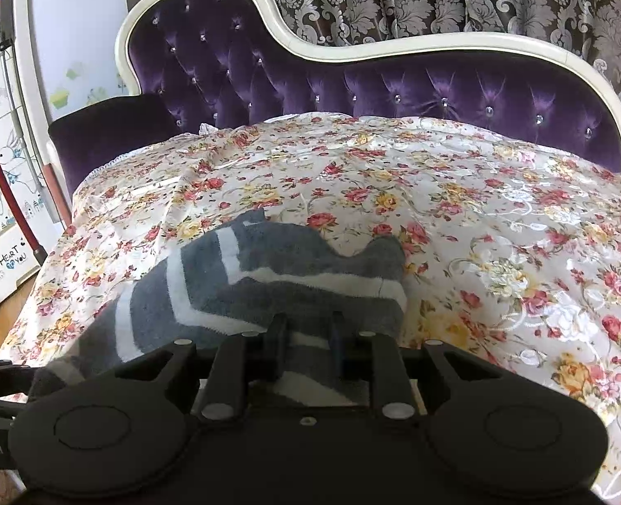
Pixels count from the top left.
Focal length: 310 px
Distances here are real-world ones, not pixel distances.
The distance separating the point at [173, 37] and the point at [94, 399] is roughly 92.1 centimetres.
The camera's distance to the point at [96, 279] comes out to 26.8 centimetres.
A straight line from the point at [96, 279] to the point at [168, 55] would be 71.6 centimetres long.
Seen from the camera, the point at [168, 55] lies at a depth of 65.7 centimetres.
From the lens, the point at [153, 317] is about 15.5 centimetres away.
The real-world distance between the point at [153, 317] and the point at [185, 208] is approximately 19.3 centimetres.
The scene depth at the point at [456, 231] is 23.2 centimetres.
